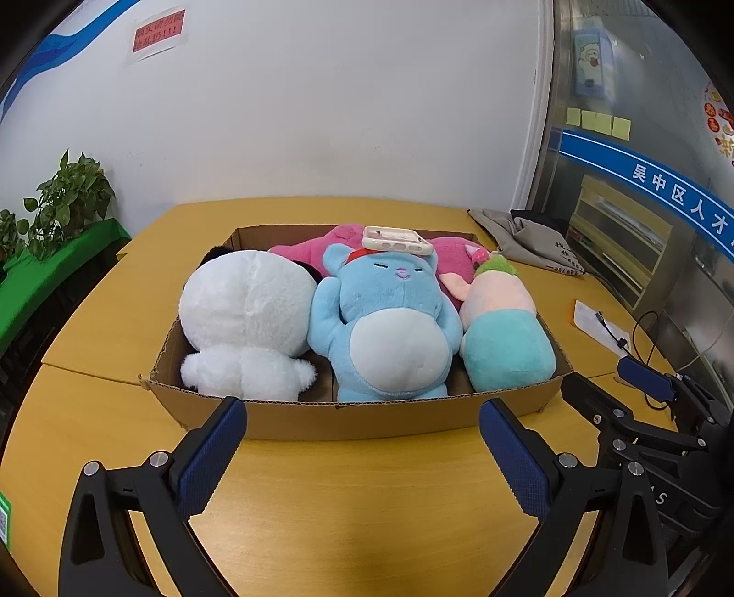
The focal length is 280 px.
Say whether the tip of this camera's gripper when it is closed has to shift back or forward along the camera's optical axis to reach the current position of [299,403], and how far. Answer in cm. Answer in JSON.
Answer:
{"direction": "forward", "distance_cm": 7.0}

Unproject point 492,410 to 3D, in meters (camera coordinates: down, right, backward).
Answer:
(0.036, 0.050, -0.098)

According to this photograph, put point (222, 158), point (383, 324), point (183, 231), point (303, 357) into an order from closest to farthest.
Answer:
point (383, 324) → point (303, 357) → point (183, 231) → point (222, 158)

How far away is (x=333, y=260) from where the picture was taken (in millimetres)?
305

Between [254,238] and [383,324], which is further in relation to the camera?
[254,238]

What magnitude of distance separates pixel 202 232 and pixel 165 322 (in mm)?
360

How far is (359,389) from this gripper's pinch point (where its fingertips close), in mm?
124

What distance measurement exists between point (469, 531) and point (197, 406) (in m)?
0.27

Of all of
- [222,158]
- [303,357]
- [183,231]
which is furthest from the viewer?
[222,158]

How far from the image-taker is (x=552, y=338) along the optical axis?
288 millimetres

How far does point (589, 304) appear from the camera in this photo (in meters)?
0.53

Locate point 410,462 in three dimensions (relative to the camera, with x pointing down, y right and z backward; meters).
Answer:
(0.141, 0.046, -0.248)

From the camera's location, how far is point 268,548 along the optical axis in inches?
6.60

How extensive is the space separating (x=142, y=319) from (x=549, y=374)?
1.835 ft

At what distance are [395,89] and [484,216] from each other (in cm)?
50.1

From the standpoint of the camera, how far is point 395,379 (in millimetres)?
244

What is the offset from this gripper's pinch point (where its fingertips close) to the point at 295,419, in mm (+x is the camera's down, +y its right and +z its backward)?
(48, -56, -86)

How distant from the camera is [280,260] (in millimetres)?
274

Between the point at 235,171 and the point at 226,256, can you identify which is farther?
the point at 235,171

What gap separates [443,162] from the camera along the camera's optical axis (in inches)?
32.62

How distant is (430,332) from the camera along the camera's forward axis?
25.9 centimetres

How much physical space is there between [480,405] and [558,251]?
66.9cm

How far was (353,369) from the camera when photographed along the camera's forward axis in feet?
0.81

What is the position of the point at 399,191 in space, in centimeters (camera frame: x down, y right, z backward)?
(-43.0, 12.3, -89.5)

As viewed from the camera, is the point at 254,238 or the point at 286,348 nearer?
the point at 286,348

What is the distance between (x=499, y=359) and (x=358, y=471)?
169 mm

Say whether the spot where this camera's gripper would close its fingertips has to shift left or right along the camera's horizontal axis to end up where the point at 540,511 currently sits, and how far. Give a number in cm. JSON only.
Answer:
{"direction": "right", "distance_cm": 5.1}
